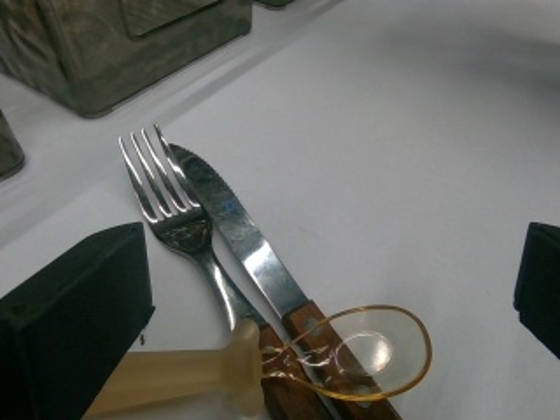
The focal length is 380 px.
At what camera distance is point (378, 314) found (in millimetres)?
145

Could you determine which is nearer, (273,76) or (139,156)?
(139,156)

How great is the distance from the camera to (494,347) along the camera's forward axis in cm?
13.9

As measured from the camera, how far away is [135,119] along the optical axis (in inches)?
8.26

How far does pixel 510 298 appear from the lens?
15.3 cm

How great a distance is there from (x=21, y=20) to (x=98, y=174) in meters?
0.078

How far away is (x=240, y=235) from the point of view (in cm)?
15.9

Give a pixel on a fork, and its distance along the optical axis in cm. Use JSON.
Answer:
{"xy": [175, 205], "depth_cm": 16.8}

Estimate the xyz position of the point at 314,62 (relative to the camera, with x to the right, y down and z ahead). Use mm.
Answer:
(24, -105, 268)

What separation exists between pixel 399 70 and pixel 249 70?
109 mm

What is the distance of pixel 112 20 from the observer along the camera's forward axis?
0.186 meters

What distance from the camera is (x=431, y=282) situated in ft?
0.511

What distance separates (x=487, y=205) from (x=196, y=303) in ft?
0.488

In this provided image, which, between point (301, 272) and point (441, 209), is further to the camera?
point (441, 209)

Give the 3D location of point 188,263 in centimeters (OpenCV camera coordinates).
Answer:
(-3.7, 2.1, 15.4)

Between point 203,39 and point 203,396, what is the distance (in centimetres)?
21.3

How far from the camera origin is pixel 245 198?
0.586 feet

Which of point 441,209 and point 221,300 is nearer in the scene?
point 221,300

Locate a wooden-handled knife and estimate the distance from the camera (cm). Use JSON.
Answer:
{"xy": [251, 254], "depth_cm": 15.2}

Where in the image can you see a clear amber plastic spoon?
(364, 349)
